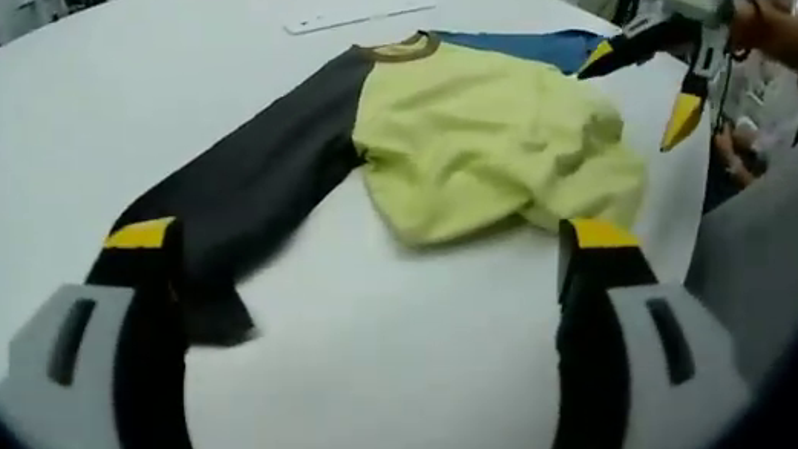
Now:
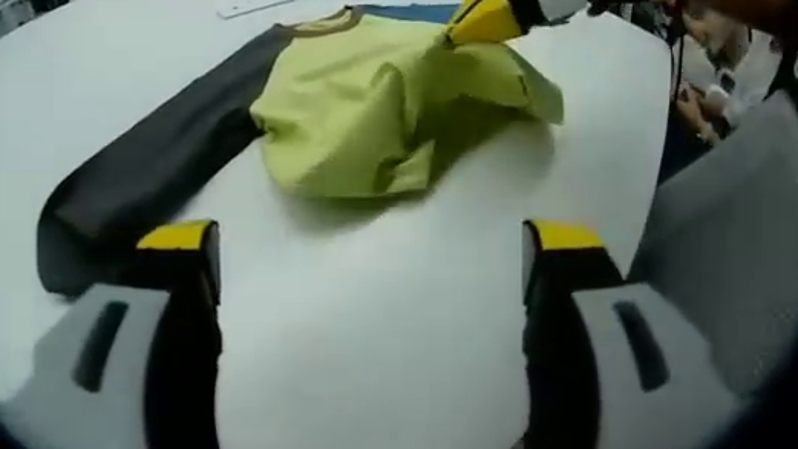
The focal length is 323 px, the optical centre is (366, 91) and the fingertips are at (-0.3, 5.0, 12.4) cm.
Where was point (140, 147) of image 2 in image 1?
[227, 170]
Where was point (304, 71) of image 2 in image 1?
[395, 98]
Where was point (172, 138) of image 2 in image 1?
[264, 163]
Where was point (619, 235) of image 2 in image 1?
[669, 258]
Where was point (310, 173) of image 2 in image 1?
[429, 212]
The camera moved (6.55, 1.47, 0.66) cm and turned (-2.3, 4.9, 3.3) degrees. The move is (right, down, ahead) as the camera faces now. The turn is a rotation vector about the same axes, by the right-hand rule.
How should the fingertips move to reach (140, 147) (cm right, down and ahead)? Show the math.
In image 1: (227, 170)
Lens distortion: too large to triangulate
Estimated depth ≈ 22.9 cm
Right of the camera ≈ -19.8 cm
Down from the camera ≈ 4.9 cm
From the fingertips = (right, down, depth) − fingertips = (-19.8, 4.9, 22.9) − (-0.3, 5.0, 12.4) = (-19.5, -0.1, 10.5) cm
If I closed now, would that point be between the fingertips? no
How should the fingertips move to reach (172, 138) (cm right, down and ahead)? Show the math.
In image 1: (264, 163)
Lens distortion: too large to triangulate
Estimated depth ≈ 24.2 cm
Right of the camera ≈ -16.8 cm
Down from the camera ≈ 4.1 cm
From the fingertips = (right, down, depth) − fingertips = (-16.8, 4.1, 24.2) − (-0.3, 5.0, 12.4) = (-16.5, -0.9, 11.8) cm
If I closed now, would that point be between the fingertips? no
